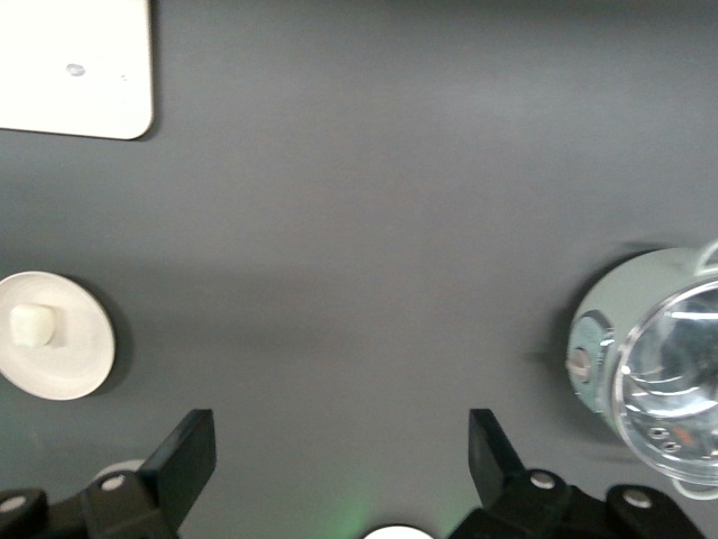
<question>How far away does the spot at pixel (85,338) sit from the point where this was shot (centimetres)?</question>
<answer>63.8 cm.</answer>
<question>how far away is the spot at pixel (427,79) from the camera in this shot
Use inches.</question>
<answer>About 20.6 in.</answer>
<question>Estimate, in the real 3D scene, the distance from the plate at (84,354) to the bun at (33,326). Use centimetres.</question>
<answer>The distance is about 7.9 cm.</answer>
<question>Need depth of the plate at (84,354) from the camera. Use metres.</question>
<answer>0.644 m.</answer>
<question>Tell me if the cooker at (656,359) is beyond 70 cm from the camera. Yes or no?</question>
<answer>No.</answer>
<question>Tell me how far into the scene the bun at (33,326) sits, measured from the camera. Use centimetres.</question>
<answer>The depth is 59.9 cm.</answer>
